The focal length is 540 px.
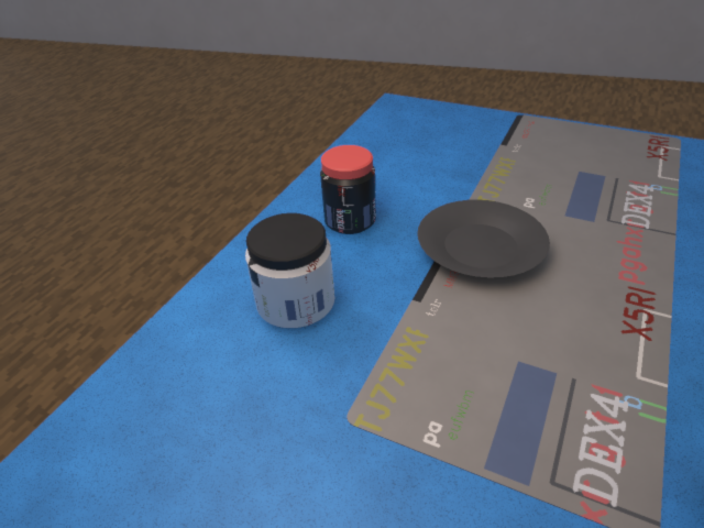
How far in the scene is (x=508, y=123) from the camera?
2.977ft

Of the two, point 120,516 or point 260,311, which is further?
point 260,311

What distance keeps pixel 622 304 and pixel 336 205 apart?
1.102ft

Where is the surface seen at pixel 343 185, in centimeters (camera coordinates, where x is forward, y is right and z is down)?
(63.5, -1.0, -9.2)

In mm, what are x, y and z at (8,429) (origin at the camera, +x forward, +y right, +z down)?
(1480, -940, 453)

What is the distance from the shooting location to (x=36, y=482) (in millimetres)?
444

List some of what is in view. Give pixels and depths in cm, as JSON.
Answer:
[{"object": "plate", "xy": [483, 238], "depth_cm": 66.2}, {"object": "jar", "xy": [290, 270], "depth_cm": 51.5}]

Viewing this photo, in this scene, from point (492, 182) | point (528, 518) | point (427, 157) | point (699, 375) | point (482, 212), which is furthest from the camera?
point (427, 157)

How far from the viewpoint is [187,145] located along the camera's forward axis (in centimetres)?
273.3

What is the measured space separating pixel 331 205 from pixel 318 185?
130 mm

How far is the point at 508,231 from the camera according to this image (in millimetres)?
668

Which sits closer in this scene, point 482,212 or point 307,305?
point 307,305

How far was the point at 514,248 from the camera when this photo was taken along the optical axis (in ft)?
2.114

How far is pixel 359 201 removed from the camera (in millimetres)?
652

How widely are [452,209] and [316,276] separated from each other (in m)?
0.245

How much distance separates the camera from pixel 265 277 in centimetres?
51.9

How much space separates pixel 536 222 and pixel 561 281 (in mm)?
88

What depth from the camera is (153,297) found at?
1867 millimetres
